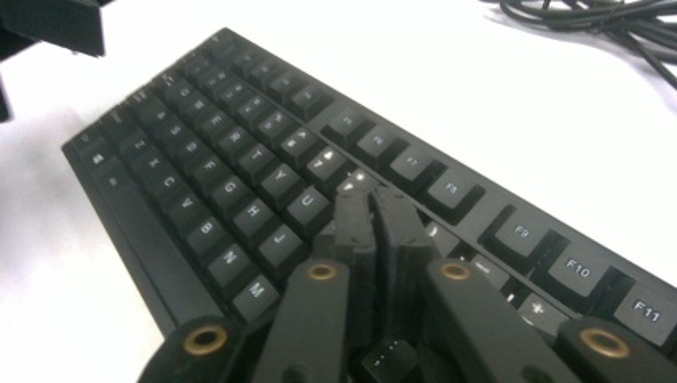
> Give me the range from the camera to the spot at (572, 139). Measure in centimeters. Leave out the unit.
15.7
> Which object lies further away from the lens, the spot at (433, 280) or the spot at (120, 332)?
spot at (120, 332)
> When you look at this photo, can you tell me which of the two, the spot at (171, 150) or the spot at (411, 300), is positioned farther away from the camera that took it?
spot at (171, 150)
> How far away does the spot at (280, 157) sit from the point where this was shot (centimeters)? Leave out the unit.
16.4
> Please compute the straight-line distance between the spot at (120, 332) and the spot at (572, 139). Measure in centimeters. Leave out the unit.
21.9
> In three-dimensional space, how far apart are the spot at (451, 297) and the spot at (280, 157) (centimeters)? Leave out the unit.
11.8
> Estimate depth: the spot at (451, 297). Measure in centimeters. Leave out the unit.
6.1
